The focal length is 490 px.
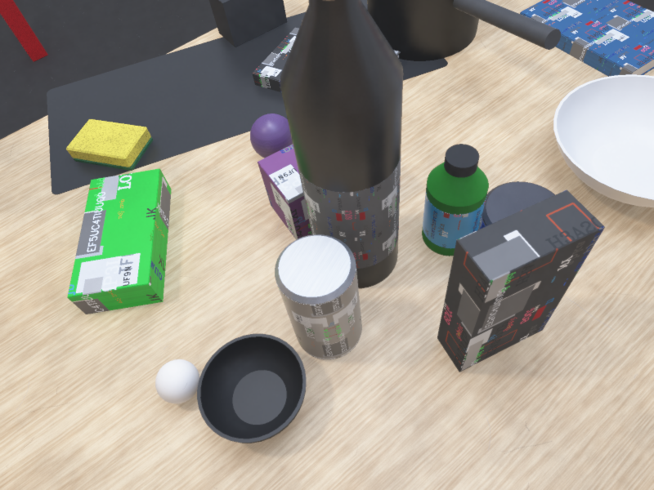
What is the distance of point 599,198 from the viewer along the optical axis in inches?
21.67

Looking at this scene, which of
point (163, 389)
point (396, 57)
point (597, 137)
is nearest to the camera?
point (396, 57)

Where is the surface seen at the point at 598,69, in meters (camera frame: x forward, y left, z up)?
(0.670, -0.369, 0.238)

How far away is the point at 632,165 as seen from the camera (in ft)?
1.862

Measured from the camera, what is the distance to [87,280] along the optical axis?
50.9 centimetres

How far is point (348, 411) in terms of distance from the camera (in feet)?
1.463

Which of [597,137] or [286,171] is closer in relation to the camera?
[286,171]

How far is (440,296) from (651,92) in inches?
14.18

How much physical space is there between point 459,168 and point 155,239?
327 millimetres

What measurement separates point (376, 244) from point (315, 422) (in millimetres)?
170

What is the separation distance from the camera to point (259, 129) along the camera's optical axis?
59.5 centimetres

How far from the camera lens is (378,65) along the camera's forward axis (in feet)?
1.053

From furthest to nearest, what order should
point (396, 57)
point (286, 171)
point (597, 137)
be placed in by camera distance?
point (597, 137) > point (286, 171) > point (396, 57)

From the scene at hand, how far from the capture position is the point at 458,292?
1.239 feet

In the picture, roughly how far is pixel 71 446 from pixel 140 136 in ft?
1.264

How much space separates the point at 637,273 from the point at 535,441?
208mm

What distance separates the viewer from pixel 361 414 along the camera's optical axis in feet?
1.454

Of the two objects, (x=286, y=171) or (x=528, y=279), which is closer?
(x=528, y=279)

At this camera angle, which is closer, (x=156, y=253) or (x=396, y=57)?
(x=396, y=57)

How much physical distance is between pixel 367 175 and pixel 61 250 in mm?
410

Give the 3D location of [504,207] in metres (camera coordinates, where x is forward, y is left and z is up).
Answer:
(0.513, -0.185, 0.039)

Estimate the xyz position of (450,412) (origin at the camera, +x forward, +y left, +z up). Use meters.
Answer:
(0.436, -0.110, -0.149)

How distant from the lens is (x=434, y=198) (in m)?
0.468
